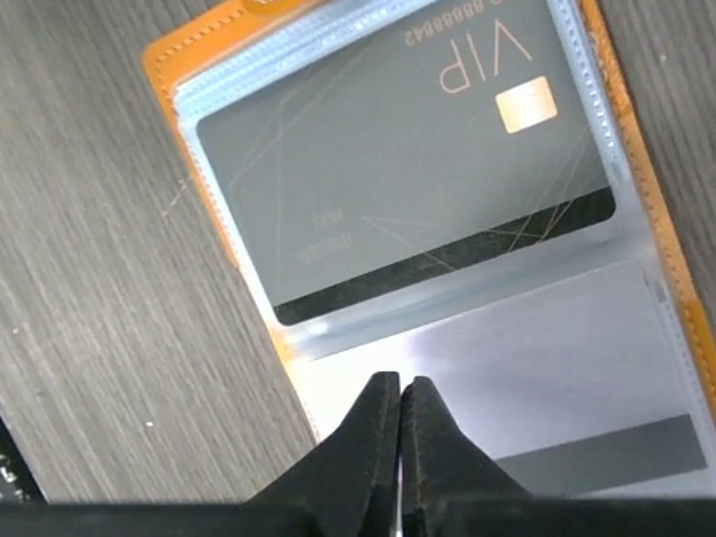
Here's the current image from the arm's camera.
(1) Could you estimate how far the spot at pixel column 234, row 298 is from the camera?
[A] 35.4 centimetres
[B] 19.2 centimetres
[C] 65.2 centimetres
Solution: B
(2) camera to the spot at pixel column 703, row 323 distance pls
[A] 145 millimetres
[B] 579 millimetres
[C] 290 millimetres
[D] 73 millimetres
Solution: A
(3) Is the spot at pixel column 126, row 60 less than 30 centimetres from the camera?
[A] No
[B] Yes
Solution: B
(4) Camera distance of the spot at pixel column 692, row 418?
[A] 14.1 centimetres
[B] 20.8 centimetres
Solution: A
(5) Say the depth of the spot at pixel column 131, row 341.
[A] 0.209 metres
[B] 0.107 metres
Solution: A
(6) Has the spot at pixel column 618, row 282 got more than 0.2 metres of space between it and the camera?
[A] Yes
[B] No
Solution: B
